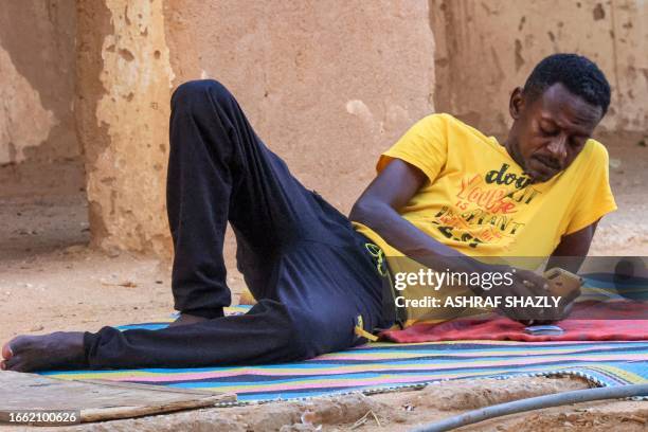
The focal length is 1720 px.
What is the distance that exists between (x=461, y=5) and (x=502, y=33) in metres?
0.38

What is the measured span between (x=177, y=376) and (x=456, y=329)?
1.17 m

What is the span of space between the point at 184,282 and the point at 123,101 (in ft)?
11.8

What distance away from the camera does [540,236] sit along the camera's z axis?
510 cm

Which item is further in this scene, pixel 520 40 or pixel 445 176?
pixel 520 40

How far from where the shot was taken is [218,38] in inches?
294

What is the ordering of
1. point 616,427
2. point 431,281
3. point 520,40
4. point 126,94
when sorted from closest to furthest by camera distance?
point 616,427, point 431,281, point 126,94, point 520,40

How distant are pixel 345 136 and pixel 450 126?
8.52 feet

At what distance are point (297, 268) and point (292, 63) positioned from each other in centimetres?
324

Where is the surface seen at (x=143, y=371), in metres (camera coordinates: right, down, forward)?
(-0.45, 0.38, 4.24)

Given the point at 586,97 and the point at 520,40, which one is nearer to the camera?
the point at 586,97

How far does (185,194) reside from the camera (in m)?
4.30

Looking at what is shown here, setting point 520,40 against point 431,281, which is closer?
point 431,281

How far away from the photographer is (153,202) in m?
7.77

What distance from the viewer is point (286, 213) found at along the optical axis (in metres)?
4.53

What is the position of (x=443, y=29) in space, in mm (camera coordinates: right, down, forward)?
(892, -1400, 12852)

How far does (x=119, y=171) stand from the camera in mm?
7811

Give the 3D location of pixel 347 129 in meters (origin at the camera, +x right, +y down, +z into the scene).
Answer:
(0.11, -0.39, 7.84)

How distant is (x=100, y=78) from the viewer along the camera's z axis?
25.8 feet

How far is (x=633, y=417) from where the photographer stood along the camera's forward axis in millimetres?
3786

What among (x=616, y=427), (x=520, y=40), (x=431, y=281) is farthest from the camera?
(x=520, y=40)

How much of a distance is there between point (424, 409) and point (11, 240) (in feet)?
20.0

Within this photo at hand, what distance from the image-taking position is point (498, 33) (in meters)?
12.9
